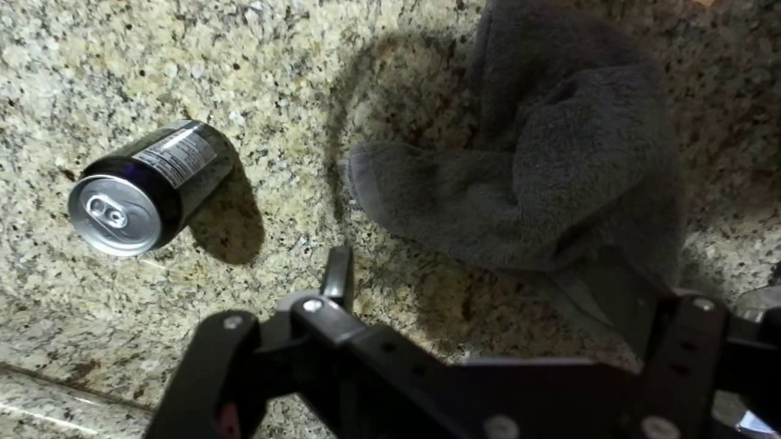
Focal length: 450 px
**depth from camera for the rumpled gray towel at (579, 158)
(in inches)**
11 inches

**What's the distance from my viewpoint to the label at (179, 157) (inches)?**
12 inches

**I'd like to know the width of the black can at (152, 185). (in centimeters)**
7 centimeters

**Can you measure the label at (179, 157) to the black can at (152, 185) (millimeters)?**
38 millimeters

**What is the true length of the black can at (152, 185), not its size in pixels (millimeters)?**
127 millimeters

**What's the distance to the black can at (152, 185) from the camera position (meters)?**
0.27 meters

